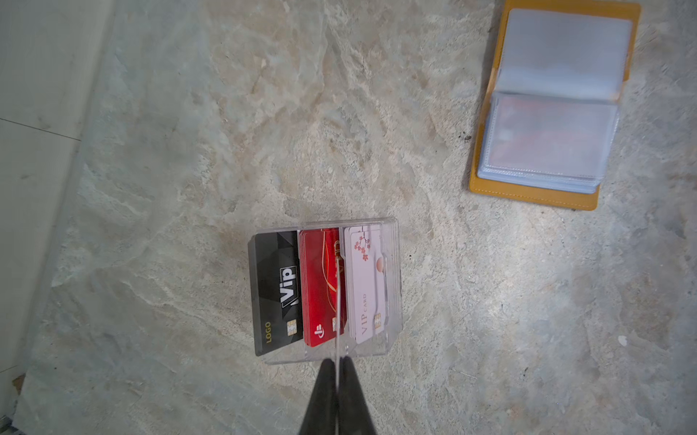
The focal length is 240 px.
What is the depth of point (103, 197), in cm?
28.2
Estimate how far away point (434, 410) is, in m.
0.243
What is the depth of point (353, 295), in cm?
19.7
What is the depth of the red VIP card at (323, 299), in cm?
18.4
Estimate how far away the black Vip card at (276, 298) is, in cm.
18.1
